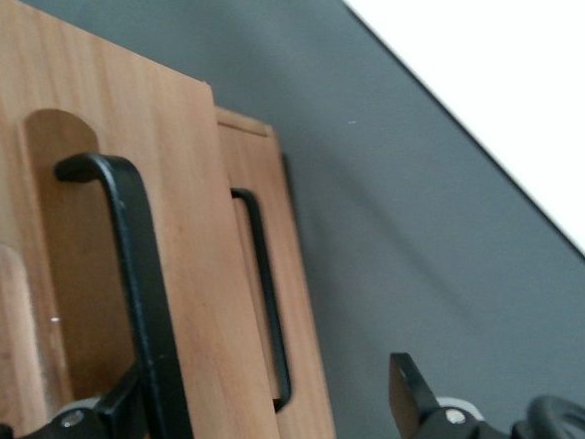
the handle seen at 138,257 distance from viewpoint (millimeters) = 120
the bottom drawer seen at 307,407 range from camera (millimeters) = 344
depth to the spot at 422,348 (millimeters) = 351
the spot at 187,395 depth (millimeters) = 171
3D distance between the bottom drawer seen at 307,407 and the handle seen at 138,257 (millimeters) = 282
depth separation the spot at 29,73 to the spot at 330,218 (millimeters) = 241
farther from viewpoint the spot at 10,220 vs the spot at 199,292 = spot at 199,292
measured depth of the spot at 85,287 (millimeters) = 142
